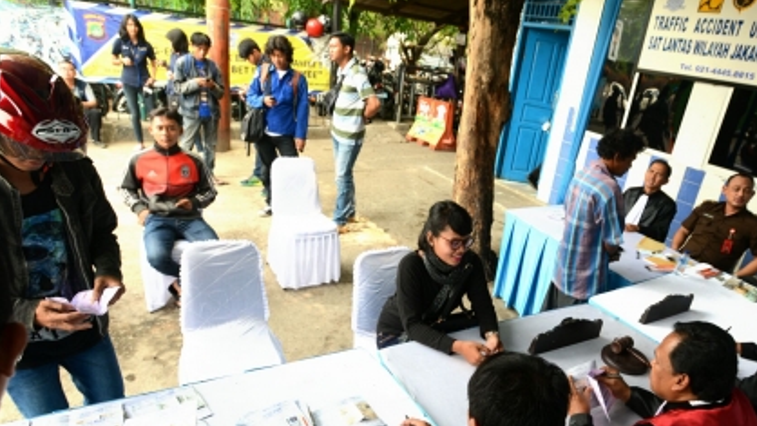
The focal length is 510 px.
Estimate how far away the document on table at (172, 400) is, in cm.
180.8
